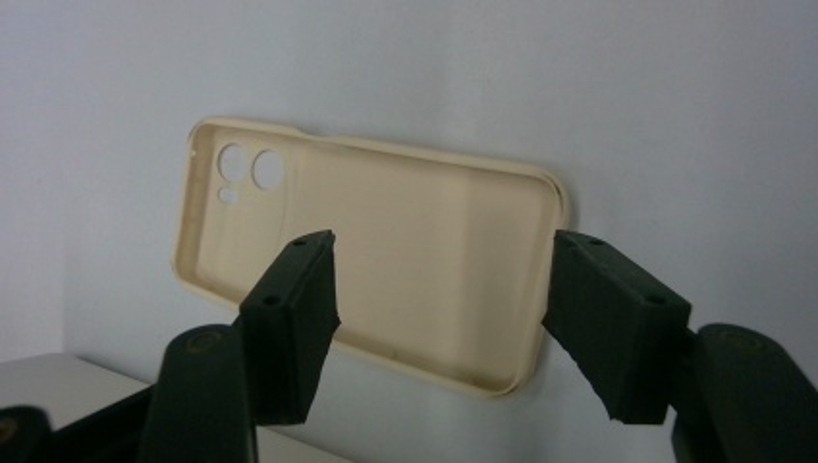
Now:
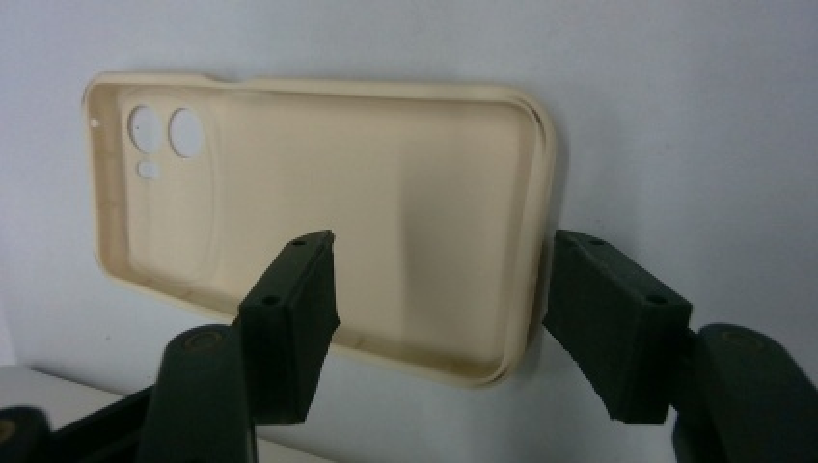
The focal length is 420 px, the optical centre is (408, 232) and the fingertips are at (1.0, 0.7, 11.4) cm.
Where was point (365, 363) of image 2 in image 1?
[398, 373]
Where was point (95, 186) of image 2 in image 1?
[183, 203]
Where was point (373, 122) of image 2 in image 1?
[427, 179]
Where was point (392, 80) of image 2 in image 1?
[446, 149]
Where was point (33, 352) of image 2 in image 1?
[84, 342]
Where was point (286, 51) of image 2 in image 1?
[364, 117]
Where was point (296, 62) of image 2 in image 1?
[370, 127]
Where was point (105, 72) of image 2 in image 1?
[212, 115]
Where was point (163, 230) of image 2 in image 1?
[231, 246]
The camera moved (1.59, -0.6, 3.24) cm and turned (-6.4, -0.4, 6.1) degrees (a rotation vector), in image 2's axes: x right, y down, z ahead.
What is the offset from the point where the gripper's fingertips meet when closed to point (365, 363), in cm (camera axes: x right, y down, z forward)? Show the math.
Match in image 1: (398, 373)
Lens distortion: small
With the camera's turn undone = (398, 373) rotated by (6.4, 0.4, -6.1) degrees = (413, 323)
Parallax in x = 413 - 365 = 48 px
Pixels from centre = 413 - 408 = 5 px
Depth = (focal length * move right - pixels from centre * move ahead) / parallax = (420 * 1.59 - 5 * 3.24) / 48 = (667.8 - 16.2) / 48 = 651.6 / 48 = 13.6 cm
Right of the camera = (x - centre x) * depth / focal length = (365 - 408) * 13.6 / 420 = -1.4 cm
Down from the camera = (y - centre y) * depth / focal length = (363 - 232) * 13.6 / 420 = 4.2 cm
Offset = (right, down, depth) - fingertips = (-1.4, 4.2, 13.6) - (1.0, 0.7, 11.4) = (-2.4, 3.5, 2.2) cm
If I closed now, would that point be between the fingertips? no
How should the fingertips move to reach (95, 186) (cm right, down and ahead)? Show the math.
Match in image 1: (183, 203)
Lens distortion: small
With the camera's turn undone = (183, 203) rotated by (6.4, 0.4, -6.1) degrees = (180, 180)
Parallax in x = 180 - 95 = 85 px
Pixels from centre = 180 - 408 = -228 px
Depth = (focal length * move right - pixels from centre * move ahead) / parallax = (420 * 1.59 - (-228) * 3.24) / 85 = (667.8 - (-738.72)) / 85 = 1406.52 / 85 = 16.5 cm
Right of the camera = (x - centre x) * depth / focal length = (95 - 408) * 16.5 / 420 = -12.3 cm
Down from the camera = (y - centre y) * depth / focal length = (186 - 232) * 16.5 / 420 = -1.8 cm
Offset = (right, down, depth) - fingertips = (-12.3, -1.8, 16.5) - (1.0, 0.7, 11.4) = (-13.3, -2.5, 5.1) cm
If I closed now, would that point be between the fingertips? no
